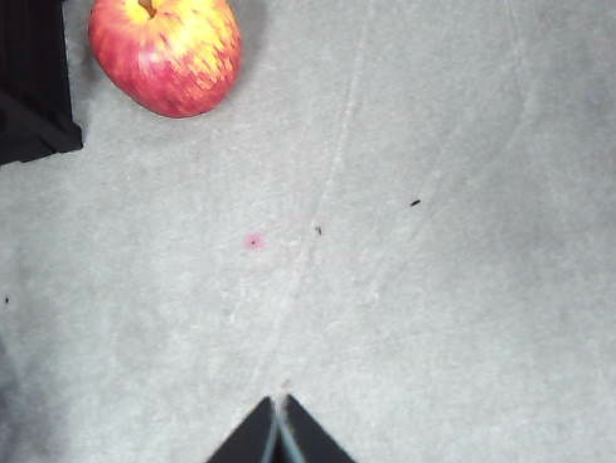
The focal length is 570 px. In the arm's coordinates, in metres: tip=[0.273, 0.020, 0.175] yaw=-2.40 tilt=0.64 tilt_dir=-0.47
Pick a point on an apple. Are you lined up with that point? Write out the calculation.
Apple: at (165, 51)
Where the gripper would land if lowered vertically: (357, 421)
Offset right in the picture ≈ -0.082 m
Offset up in the picture ≈ 0.174 m
Picture right, in the arm's axes = (cos(yaw), sin(yaw)) = (cos(-2.40), sin(-2.40)) = (-0.737, -0.675)
Picture up, in the arm's axes = (-sin(yaw), cos(yaw)) = (0.675, -0.737)
Move = offset right × picture right + offset up × picture up = -0.082 × (-0.737, -0.675) + 0.174 × (0.675, -0.737) = (0.178, -0.073) m
Target = tip + move = (0.273, 0.020) + (0.178, -0.073) = (0.451, -0.053) m
Length of the move = √(0.178² + (-0.073)²) = 0.192 m
Lined up (within 0.02 m)? 0.192 ≥ 0.02, so no
